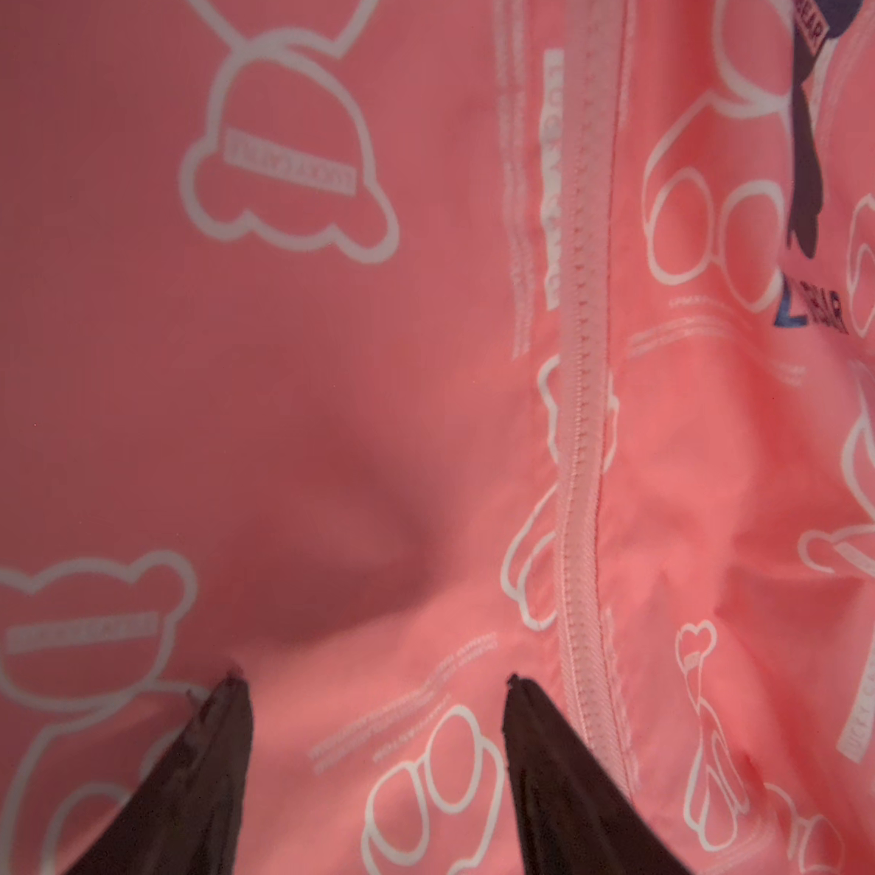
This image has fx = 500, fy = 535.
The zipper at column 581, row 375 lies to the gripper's right.
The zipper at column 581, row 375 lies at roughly 11 cm from the camera.
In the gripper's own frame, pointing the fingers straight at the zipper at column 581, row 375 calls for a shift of 4 cm to the right and 5 cm up.
